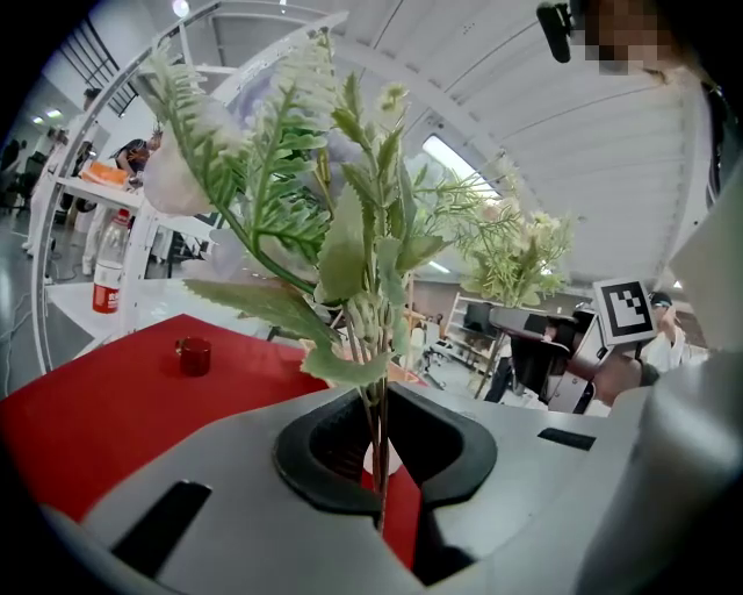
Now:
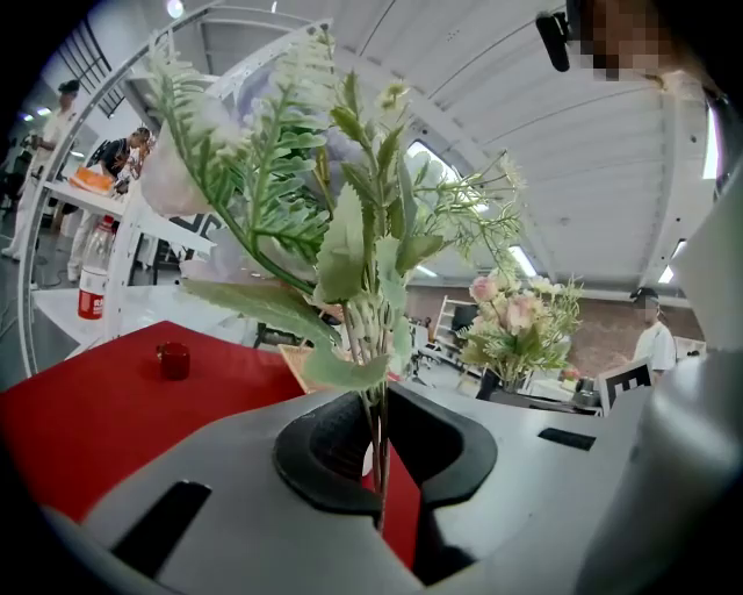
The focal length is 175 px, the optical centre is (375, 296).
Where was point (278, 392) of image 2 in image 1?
[298, 388]
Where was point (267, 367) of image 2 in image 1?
[288, 363]
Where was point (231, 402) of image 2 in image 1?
[254, 399]
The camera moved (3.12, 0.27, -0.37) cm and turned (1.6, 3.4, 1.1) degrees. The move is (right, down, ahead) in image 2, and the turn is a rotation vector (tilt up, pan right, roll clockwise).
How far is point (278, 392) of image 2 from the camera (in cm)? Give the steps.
Same point in image 1: (298, 388)
Lens distortion: too large to triangulate
Estimated depth ≈ 31.1 cm
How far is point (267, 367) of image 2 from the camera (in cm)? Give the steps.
Same point in image 1: (288, 363)
Lens distortion: too large to triangulate
Estimated depth ≈ 38.6 cm
